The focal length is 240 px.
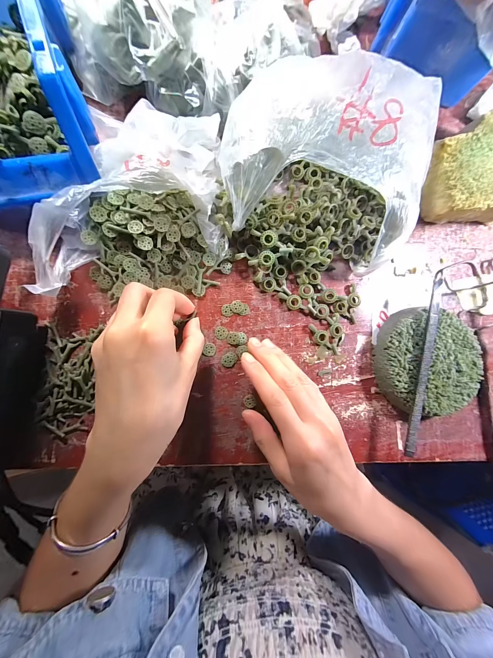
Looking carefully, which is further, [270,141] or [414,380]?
[414,380]

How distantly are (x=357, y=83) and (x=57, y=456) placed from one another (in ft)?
1.223

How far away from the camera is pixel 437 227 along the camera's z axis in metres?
0.267

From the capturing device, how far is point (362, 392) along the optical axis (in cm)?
24.2

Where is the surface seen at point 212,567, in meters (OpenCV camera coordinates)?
(-0.038, 0.267, 0.270)

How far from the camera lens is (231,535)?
288 mm

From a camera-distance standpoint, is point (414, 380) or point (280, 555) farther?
point (280, 555)

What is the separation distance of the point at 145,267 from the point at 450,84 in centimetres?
36.6

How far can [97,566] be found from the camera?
191 mm

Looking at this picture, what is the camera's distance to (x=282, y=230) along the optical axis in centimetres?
21.8

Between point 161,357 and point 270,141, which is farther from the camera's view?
point 270,141

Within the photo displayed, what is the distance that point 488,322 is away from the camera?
0.876ft

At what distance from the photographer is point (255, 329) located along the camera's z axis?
0.231m

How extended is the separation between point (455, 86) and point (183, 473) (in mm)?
569

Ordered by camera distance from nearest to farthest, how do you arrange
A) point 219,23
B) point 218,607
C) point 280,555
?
point 218,607, point 219,23, point 280,555

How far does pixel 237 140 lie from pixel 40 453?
296 mm

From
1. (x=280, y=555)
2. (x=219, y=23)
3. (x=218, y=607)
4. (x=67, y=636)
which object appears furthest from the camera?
(x=280, y=555)

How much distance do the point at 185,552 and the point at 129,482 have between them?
138 mm

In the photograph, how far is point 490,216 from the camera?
10.09 inches

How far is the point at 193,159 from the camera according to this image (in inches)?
7.23

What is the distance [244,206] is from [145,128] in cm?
8.3

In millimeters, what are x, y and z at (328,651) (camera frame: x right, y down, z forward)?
(53, 208, 156)

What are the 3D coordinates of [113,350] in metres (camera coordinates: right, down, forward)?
(-0.079, 0.013, 0.145)
